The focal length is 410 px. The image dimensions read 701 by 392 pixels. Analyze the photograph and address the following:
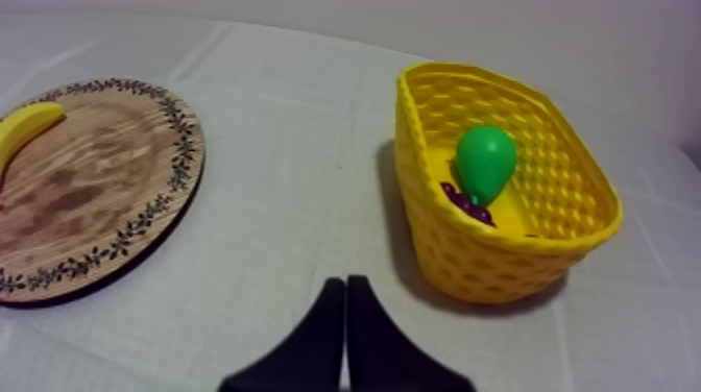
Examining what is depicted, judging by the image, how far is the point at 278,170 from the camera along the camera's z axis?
37.3 centimetres

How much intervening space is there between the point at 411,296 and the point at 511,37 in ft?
1.503

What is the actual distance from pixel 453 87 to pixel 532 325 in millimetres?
242

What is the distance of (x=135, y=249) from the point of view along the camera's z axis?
0.271 m

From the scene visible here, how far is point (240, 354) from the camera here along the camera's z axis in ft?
0.813

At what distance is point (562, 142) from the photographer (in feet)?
1.160

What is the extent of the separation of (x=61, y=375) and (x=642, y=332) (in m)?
0.495

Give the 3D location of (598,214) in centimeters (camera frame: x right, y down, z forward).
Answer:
(19.4, 1.4, 29.3)

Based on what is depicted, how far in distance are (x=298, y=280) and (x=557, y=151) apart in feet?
0.876

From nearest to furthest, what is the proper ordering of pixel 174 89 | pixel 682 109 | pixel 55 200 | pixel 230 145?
pixel 55 200 < pixel 230 145 < pixel 174 89 < pixel 682 109

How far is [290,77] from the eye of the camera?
0.491 meters

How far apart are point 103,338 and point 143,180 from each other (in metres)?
0.152

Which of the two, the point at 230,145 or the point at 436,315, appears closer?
the point at 436,315

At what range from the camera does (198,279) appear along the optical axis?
0.280 m

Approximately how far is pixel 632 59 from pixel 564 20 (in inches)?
6.10

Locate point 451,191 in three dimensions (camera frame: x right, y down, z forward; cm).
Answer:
(7.4, -0.5, 33.5)

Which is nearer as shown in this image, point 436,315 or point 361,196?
point 436,315

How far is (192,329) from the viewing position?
25.1cm

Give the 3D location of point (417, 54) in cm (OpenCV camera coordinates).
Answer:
(8.6, -22.3, 60.1)

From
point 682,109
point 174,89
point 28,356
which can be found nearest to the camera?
point 28,356

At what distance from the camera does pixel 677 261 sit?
0.399m

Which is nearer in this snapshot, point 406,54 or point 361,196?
point 361,196

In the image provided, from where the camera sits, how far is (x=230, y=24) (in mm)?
573
